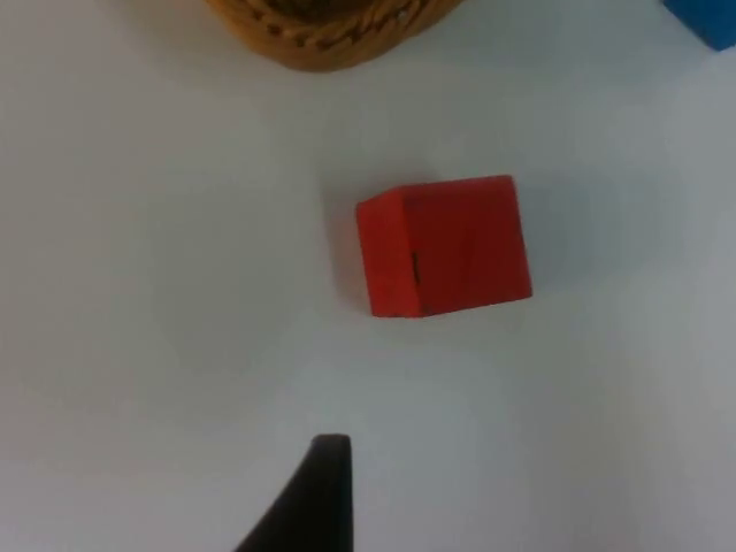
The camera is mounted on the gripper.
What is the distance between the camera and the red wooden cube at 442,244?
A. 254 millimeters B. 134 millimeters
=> A
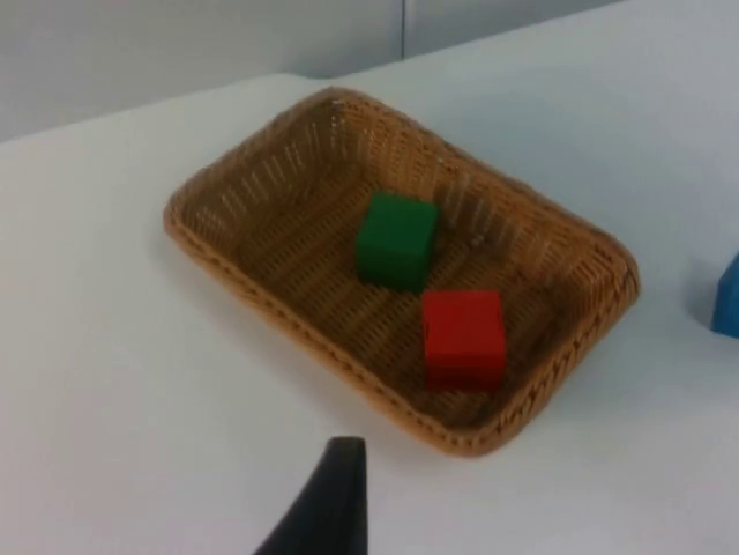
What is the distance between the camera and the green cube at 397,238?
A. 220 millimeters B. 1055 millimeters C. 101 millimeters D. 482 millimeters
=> D
